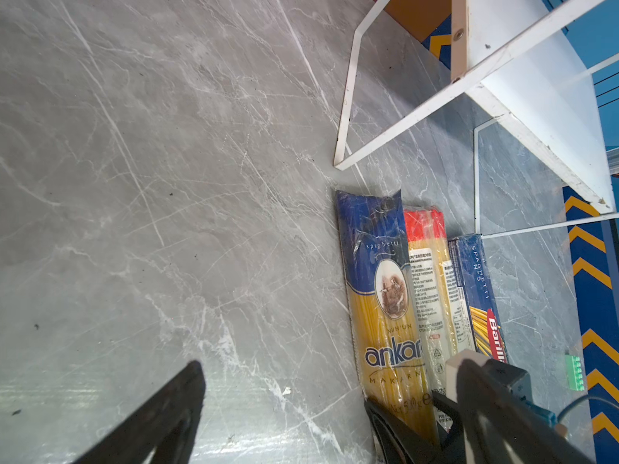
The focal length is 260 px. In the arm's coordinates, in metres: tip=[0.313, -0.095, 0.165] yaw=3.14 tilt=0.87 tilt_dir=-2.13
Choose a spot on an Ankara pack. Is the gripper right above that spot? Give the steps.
Ankara pack: pixel (380, 289)
Spot straight below the gripper: (233, 331)
Gap right in the picture ≈ 0.138 m
Gap up in the picture ≈ 0.033 m
Picture right, in the arm's axes = (cos(yaw), sin(yaw)) = (cos(3.14), sin(3.14)) = (-1.000, 0.002)
Picture up, in the arm's axes = (-sin(yaw), cos(yaw)) = (-0.002, -1.000)
Move = gap right × picture right + gap up × picture up = 0.138 × (-1.000, 0.002) + 0.033 × (-0.002, -1.000) = (-0.138, -0.033) m
Target = tip + move = (0.313, -0.095) + (-0.138, -0.033) = (0.175, -0.128) m
Distance to move = √((-0.138)² + (-0.033)²) = 0.142 m
Lined up (within 0.02 m)? 0.142 ≥ 0.02, so no
